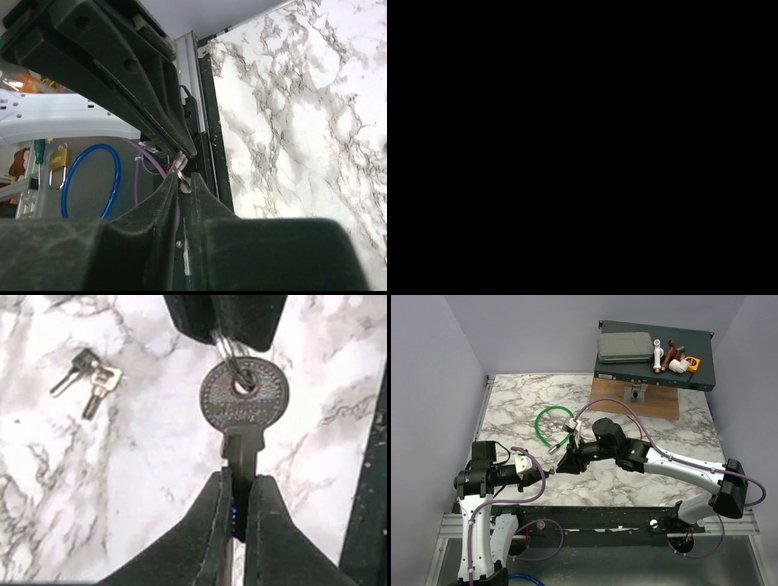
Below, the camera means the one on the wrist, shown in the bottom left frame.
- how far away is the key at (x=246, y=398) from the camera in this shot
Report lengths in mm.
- 145 mm
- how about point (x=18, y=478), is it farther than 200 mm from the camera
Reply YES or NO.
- YES
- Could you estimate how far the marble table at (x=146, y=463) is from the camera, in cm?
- 40 cm
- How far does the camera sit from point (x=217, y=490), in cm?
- 13 cm
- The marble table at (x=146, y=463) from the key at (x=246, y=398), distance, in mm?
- 257 mm
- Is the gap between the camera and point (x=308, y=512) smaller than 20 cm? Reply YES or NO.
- NO
